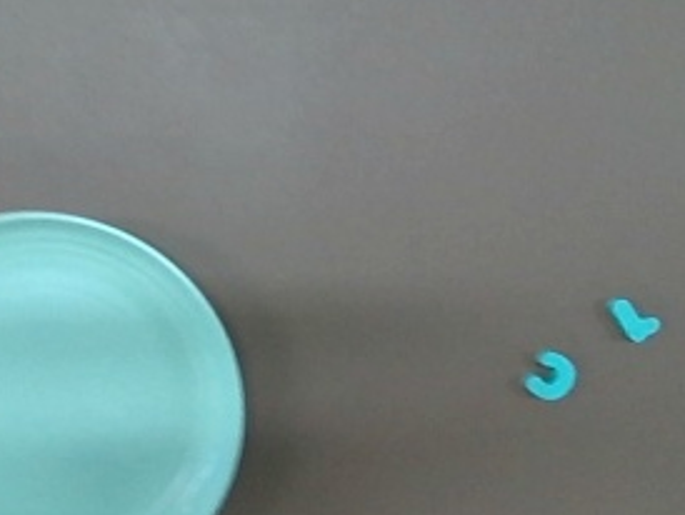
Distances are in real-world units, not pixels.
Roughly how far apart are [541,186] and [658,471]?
0.545 ft

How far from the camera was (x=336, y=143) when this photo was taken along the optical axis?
1.611 feet

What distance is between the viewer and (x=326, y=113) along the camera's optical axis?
1.602 feet

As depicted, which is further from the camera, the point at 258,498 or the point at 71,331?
the point at 258,498

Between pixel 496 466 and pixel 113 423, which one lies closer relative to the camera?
pixel 113 423

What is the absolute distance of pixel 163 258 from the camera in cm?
45.6

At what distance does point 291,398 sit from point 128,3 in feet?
0.70

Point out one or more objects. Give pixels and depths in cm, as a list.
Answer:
- green plate [38, 408]: 47.5 cm

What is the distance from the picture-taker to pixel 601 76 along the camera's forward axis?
0.51 m

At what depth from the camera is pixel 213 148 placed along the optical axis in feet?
1.58

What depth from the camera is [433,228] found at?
0.50m

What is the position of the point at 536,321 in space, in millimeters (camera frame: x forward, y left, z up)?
(518, -98, -33)

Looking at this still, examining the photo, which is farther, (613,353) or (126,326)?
(613,353)

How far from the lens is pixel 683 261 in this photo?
52.7 cm

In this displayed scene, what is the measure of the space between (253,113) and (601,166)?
17.9 centimetres

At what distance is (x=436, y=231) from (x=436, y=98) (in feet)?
0.22

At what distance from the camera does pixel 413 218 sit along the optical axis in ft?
1.65

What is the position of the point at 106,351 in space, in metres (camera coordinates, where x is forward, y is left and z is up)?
(0.477, 0.119, -0.047)
